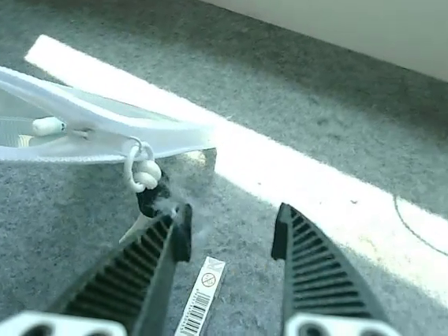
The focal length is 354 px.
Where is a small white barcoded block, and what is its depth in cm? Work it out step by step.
Position in the image: (201, 304)
Endpoints: (190, 295), (211, 303)
Span in pixels = √((211 − 190)² + (303 − 295)²) = 22 px
Physical span ≈ 1.6 cm
Depth = focal length × physical span ÷ span in pixels = 354 × 1.6 ÷ 22 = 25.7 cm
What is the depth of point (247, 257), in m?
0.274
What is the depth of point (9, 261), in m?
0.273
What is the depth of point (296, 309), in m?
0.081
